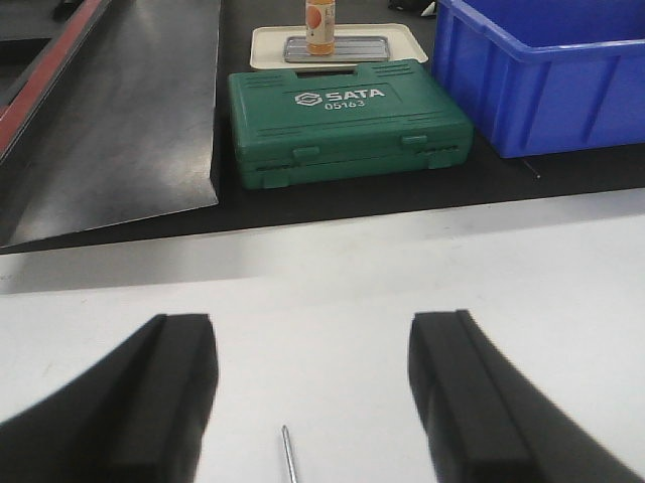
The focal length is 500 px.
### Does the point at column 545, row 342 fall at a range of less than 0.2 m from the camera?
no

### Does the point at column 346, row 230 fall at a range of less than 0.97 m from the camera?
yes

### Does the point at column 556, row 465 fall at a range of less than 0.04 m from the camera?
no

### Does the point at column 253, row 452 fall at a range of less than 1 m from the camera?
yes

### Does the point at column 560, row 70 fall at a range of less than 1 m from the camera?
yes

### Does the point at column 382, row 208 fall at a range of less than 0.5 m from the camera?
no

